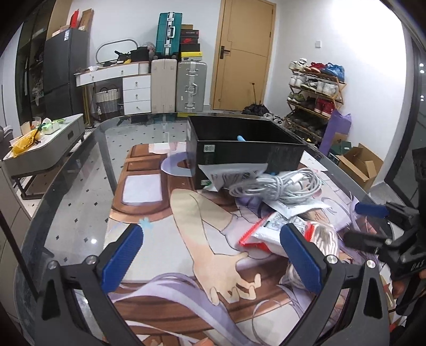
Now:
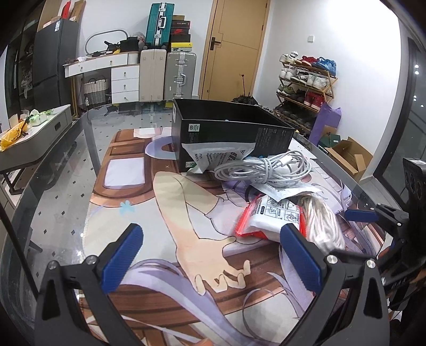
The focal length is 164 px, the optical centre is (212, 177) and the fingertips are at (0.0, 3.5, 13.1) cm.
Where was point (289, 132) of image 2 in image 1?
[300, 148]
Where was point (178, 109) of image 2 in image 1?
[193, 129]
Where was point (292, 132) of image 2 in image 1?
[303, 147]
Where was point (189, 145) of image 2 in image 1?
[205, 167]
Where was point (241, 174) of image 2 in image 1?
[254, 191]
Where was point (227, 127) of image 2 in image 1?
[240, 147]
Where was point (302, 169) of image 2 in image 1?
[312, 186]
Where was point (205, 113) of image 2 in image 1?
[219, 132]
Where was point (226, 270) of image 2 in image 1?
[238, 283]
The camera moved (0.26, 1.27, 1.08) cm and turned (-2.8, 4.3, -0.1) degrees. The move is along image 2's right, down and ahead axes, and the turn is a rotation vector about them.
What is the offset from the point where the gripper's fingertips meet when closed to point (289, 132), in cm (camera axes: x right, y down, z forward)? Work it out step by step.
Same point in image 1: (300, 148)
Lens distortion: too large to triangulate
Estimated depth: about 22.9 cm
Right of the camera: about 12.0 cm
Down from the camera: about -7.0 cm
From the fingertips = (right, down, depth) - fingertips = (12.0, -7.0, 22.9) - (0.0, 3.5, 13.1) = (12.0, -10.5, 9.8) cm
Between the fingers? no
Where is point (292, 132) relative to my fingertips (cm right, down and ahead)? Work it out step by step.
Same point in image 1: (303, 147)
Lens distortion: too large to triangulate
Estimated depth: about 23.1 cm
Right of the camera: about 12.7 cm
Down from the camera: about -7.1 cm
From the fingertips = (right, down, depth) - fingertips = (12.7, -7.1, 23.1) - (0.0, 3.5, 13.1) = (12.7, -10.6, 10.0) cm
Between the fingers? no
